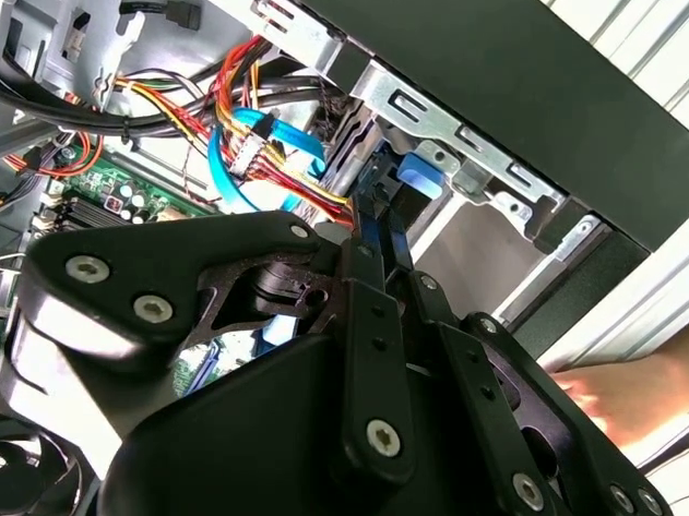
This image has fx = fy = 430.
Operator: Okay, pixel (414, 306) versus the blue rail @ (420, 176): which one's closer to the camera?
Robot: Pixel (414, 306)
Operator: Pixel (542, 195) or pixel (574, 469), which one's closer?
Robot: Pixel (574, 469)
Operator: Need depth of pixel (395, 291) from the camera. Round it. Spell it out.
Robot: Thirteen centimetres
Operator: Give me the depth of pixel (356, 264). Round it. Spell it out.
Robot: Eleven centimetres
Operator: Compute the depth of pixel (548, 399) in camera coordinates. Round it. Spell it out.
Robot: Ten centimetres
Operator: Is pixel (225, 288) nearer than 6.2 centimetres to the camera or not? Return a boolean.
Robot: False
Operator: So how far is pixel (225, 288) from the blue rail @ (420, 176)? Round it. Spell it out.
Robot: Eight centimetres
